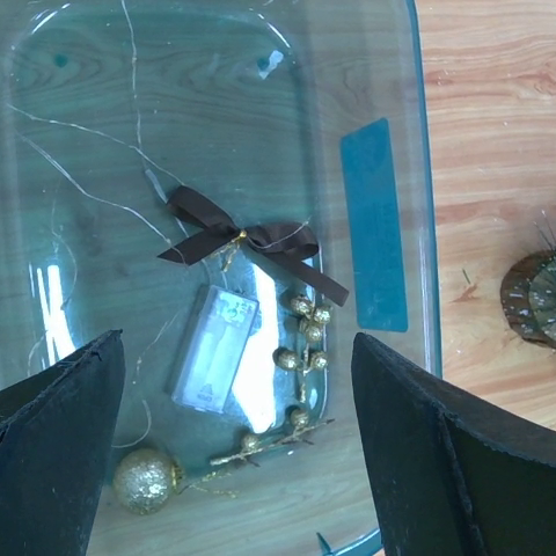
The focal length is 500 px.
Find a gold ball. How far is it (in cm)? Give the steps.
Location: (144, 480)
Endpoints: (117, 467), (172, 495)
Apparent span = sqrt((172 - 117)^2 + (495 - 467)^2) = 62 px
Actual span ≈ 3.6 cm
Depth = focal length * actual span / apparent span = 500 * 3.6 / 62 = 29.0 cm
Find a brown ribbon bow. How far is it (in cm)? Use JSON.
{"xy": [284, 240], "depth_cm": 32.7}
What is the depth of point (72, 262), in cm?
30.4
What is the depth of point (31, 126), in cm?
29.5
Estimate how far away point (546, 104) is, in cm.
39.9
